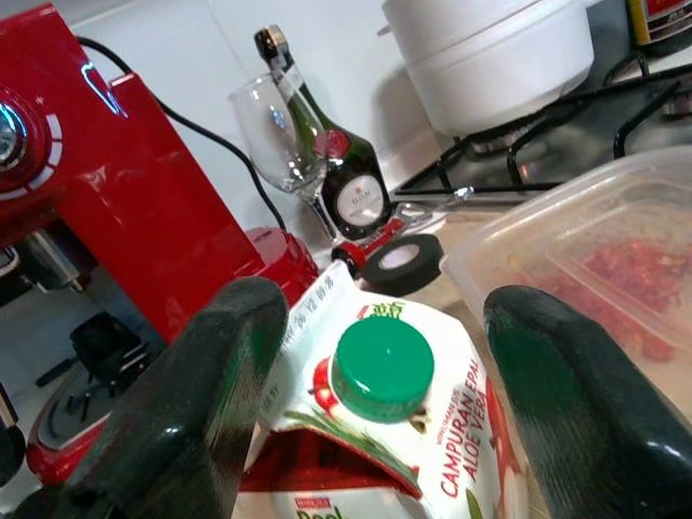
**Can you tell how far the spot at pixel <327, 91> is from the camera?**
Approx. 58.5 centimetres.

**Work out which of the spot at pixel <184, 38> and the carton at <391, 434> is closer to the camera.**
The carton at <391, 434>.

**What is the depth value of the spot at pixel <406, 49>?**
Approx. 48.8 centimetres.

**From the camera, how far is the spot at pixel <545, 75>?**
Approx. 43.6 centimetres.

